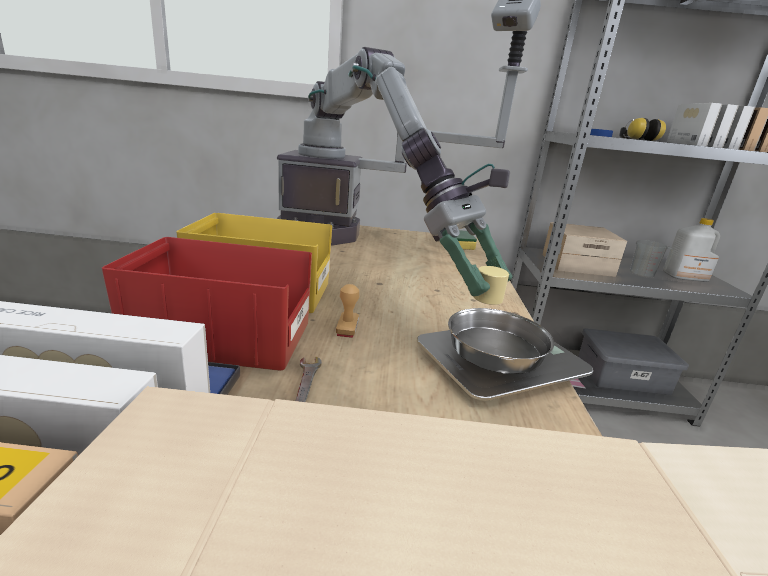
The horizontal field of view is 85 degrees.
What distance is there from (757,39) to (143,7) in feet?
8.820

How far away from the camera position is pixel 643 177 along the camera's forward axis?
2038mm

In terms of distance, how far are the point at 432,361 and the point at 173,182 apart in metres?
2.060

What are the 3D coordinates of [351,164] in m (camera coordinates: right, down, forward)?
(-0.082, -0.311, 1.058)

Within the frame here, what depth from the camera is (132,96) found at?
2043mm

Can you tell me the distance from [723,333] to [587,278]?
115.0cm

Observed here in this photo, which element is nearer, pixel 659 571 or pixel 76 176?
pixel 659 571

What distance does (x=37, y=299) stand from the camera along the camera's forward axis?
98.12 inches

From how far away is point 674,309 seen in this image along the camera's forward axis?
7.411 ft

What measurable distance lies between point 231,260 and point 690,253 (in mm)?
1992

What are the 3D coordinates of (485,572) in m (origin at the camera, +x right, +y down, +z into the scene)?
(0.042, 0.117, 0.173)

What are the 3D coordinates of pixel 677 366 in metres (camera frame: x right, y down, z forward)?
(1.372, 0.367, 1.965)

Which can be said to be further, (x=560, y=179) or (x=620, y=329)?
(x=620, y=329)

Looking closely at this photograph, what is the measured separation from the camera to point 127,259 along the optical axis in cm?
57.1

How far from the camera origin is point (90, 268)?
2.394 meters

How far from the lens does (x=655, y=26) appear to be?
1805mm

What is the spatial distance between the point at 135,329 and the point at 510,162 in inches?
78.73

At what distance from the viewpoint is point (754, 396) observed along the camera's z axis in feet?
7.518

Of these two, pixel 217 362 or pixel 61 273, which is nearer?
pixel 217 362

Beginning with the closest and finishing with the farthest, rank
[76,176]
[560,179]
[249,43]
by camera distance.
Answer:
1. [249,43]
2. [560,179]
3. [76,176]

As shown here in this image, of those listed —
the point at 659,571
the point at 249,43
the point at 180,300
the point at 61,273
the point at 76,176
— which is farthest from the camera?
the point at 61,273

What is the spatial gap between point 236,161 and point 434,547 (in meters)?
2.226

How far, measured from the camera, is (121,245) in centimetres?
232.9
